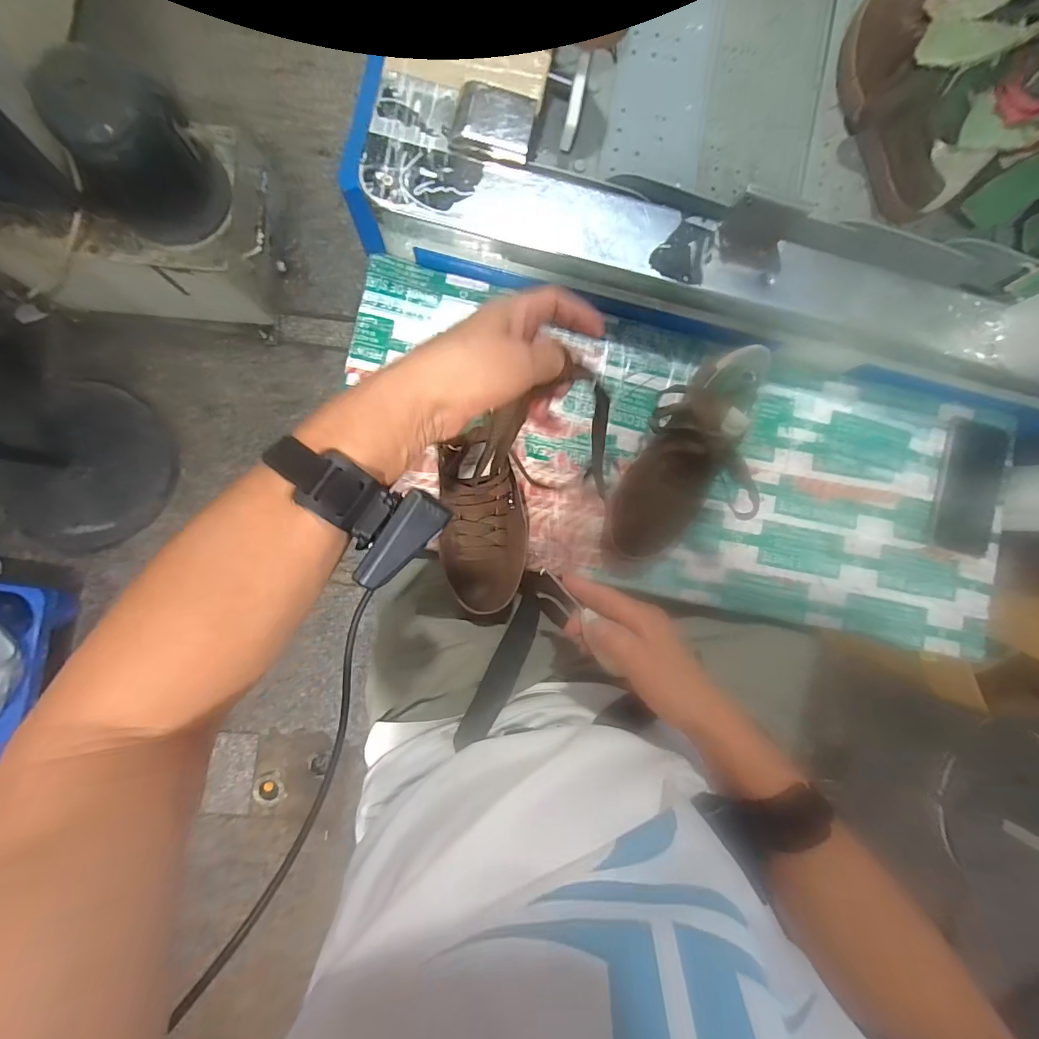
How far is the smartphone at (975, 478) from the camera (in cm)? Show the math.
Opposite edges: (983, 421), (956, 553)
Physical size across the line of sight ≈ 16.9 cm
Size in the image = √((983 - 956)² + (553 - 421)²) = 135 px
Focal length ≈ 460 px
Depth = focal length · physical size / size in the image = 460 · 16.9 / 135 = 57.6 cm
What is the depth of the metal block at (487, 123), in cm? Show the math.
Opposite edges: (454, 113), (532, 135)
Physical size across the line of sight ≈ 8.1 cm
Size in the image = √((532 - 454)² + (135 - 113)²) = 81 px
Depth = focal length · physical size / size in the image = 460 · 8.1 / 81 = 46.0 cm
